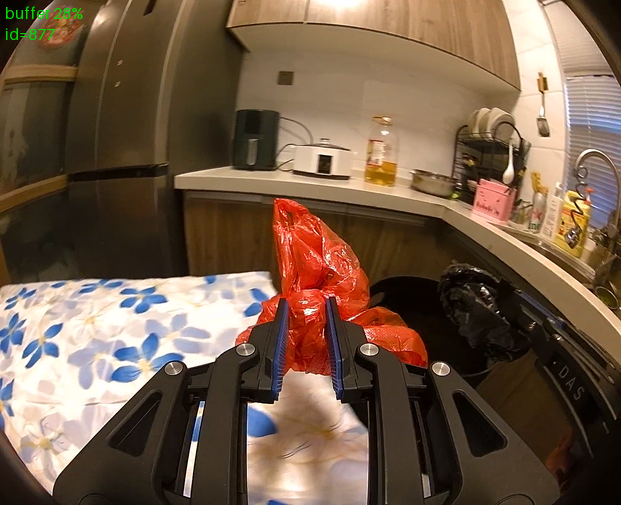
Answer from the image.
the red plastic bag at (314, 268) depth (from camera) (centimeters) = 14
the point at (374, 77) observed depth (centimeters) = 103
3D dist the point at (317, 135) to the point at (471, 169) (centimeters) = 91
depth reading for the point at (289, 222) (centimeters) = 17
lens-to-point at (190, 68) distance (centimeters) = 62
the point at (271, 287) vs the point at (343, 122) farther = point at (343, 122)
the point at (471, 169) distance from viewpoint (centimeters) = 106
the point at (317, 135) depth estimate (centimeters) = 118
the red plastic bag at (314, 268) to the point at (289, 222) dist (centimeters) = 5
